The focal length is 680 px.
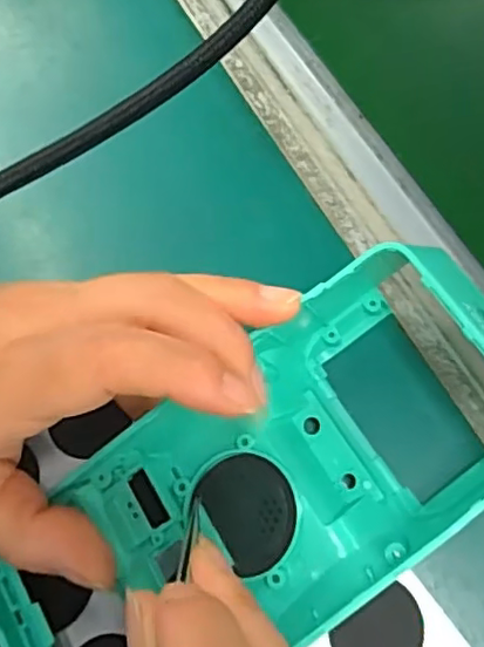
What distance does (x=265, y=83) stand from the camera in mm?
312

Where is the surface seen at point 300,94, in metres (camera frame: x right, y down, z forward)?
(0.028, -0.109, 0.308)

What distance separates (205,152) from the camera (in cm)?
30.4

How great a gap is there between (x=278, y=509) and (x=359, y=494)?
2.9 cm

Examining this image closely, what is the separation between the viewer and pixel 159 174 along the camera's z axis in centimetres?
30.2

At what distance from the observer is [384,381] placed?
0.851ft

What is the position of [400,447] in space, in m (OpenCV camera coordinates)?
(0.057, 0.042, 0.249)

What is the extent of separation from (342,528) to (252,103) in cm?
18.9

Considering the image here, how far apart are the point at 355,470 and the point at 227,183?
0.435 feet

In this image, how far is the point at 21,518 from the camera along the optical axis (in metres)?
0.213

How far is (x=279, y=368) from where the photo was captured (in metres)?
0.243

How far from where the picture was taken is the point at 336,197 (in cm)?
28.8

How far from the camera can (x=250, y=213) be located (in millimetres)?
287

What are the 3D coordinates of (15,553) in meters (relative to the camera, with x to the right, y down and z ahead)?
(-0.063, 0.063, 0.213)

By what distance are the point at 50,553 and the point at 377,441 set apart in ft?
0.365

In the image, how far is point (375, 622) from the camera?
0.755 feet
